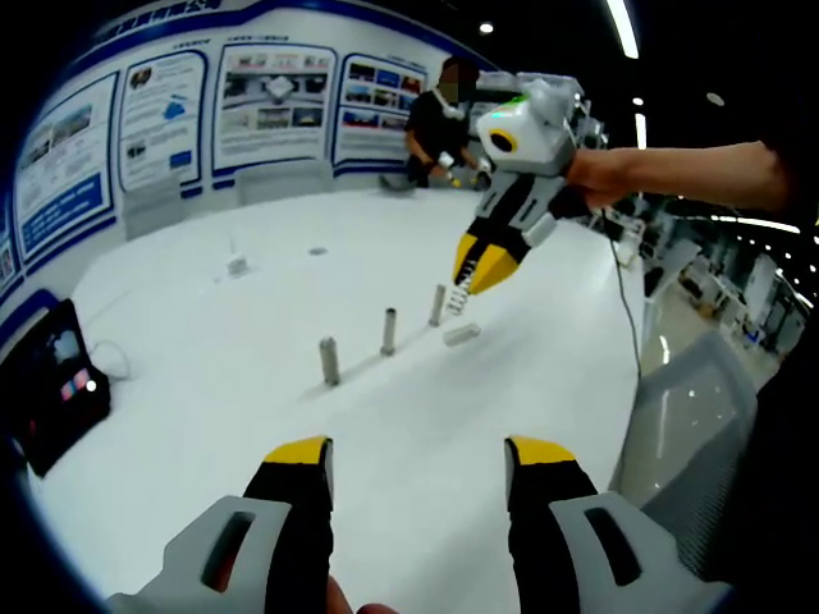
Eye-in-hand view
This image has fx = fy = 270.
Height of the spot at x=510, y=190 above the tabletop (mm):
195
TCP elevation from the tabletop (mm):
104
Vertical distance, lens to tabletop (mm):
217
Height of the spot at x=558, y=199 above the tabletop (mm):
202
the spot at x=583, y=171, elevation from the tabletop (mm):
236
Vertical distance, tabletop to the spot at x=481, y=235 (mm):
150
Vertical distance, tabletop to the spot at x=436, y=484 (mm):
0
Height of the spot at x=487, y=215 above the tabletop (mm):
167
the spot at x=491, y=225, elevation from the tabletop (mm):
160
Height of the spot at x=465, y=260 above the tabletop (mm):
127
